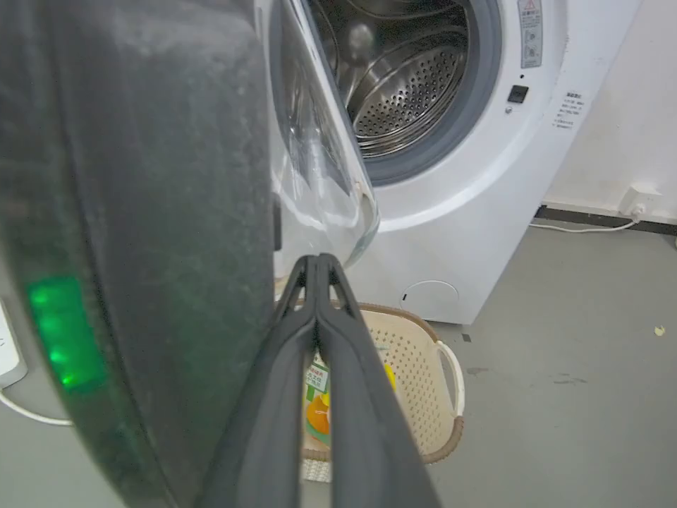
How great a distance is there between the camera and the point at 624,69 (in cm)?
90.8

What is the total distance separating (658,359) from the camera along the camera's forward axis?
77.3cm

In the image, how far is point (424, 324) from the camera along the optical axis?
0.564 meters

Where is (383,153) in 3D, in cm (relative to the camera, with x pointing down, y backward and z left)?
(-16.4, -56.4, -7.1)

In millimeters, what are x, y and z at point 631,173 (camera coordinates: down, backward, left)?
(-255, -1097, -934)

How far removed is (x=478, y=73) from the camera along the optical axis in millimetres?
457

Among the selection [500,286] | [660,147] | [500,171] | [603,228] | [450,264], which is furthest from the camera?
[603,228]

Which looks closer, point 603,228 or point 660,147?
point 660,147

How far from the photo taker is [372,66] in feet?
2.557

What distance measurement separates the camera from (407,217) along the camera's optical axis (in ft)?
1.946

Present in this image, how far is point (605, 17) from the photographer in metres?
0.396

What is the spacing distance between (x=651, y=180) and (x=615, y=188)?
0.108 metres

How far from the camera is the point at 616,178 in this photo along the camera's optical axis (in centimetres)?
110.7

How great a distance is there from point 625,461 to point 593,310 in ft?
1.274

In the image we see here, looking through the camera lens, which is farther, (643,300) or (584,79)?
(643,300)

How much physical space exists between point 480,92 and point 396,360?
44.5cm

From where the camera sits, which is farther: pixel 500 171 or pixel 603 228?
pixel 603 228

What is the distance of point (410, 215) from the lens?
0.592 metres

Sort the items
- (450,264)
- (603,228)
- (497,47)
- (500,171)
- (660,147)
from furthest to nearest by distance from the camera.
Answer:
1. (603,228)
2. (660,147)
3. (450,264)
4. (500,171)
5. (497,47)

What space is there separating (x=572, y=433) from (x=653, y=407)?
21.2 cm

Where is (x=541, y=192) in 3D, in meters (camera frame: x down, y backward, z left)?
(-0.095, -0.541, -0.314)

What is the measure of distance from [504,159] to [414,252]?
209 millimetres

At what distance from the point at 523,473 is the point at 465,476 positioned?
101 millimetres
